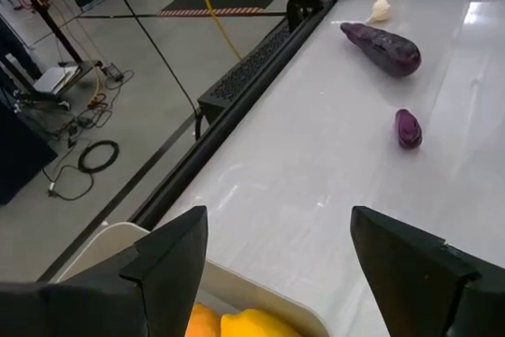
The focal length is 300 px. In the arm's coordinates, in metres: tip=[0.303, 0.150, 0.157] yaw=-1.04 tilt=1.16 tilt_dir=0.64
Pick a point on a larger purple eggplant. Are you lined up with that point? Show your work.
Larger purple eggplant: at (393, 51)
Going straight down, the gripper lands at: (310, 309)
Error right in the image ≈ 0.141 m
Error up in the image ≈ 0.310 m
Image right, in the arm's axes = (cos(yaw), sin(yaw)) = (cos(-1.04), sin(-1.04)) = (0.506, -0.862)
Image up, in the arm's axes = (-sin(yaw), cos(yaw)) = (0.862, 0.506)
Move = error right * image right + error up * image up = 0.141 * (0.506, -0.862) + 0.310 * (0.862, 0.506) = (0.339, 0.035) m
Goal = tip + move = (0.303, 0.150) + (0.339, 0.035) = (0.642, 0.185) m
Length of the move = sqrt(0.339^2 + 0.035^2) = 0.341 m
Lined up (within 0.02 m)? 0.341 >= 0.02, so no
